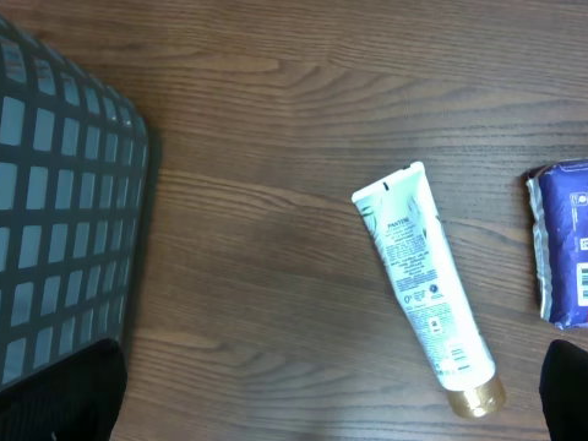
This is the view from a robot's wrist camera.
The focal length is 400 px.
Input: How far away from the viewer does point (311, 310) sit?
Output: 0.388 metres
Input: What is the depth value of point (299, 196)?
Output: 0.388 metres
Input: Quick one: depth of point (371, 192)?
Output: 0.357 metres
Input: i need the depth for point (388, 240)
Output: 0.345 metres
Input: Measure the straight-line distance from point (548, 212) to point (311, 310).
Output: 0.224 metres
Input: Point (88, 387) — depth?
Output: 0.087 metres
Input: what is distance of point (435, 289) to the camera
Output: 0.319 metres
